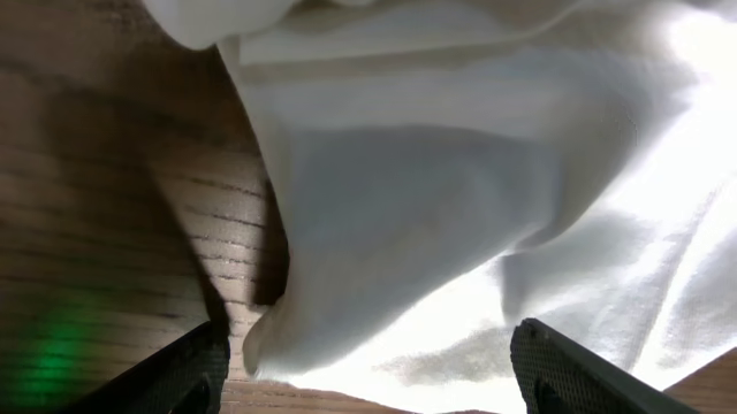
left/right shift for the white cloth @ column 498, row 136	Right: 1 inch
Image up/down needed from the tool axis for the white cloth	Up
